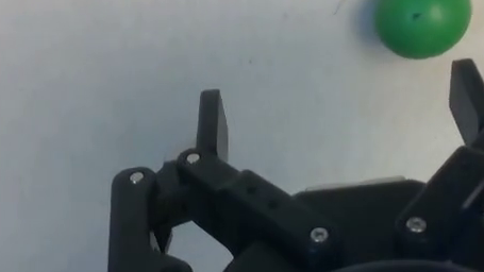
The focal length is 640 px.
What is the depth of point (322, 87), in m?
0.360
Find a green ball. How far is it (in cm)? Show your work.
Pixel: (423, 11)
Edges: (372, 11), (471, 11)
Size in pixels = 471 - 372 = 99 px
Real size ≈ 4.4 cm
Distance from the camera = focal length * real size / size in pixels = 640 * 4.4 / 99 = 28.4 cm
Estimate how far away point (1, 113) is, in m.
0.379
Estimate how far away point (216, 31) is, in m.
0.341
